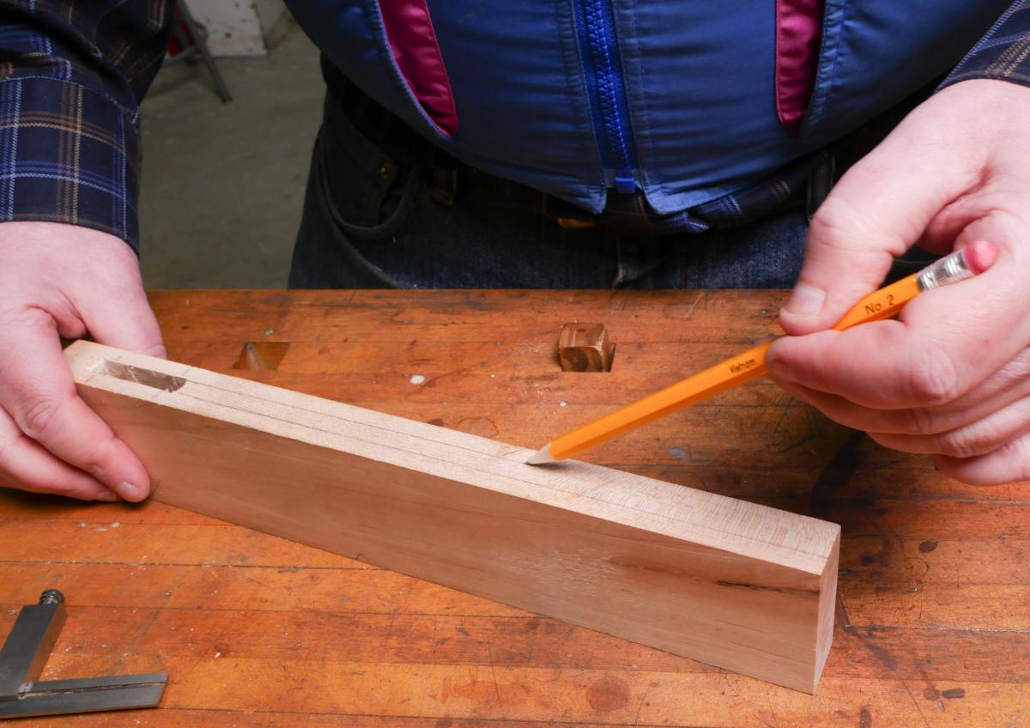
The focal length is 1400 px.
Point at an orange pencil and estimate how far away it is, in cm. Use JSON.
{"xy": [757, 359], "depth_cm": 48.7}
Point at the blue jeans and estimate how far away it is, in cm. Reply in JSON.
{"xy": [499, 233], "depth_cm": 70.3}
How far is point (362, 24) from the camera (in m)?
0.609
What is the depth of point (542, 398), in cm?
61.7
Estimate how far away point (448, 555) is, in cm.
55.2
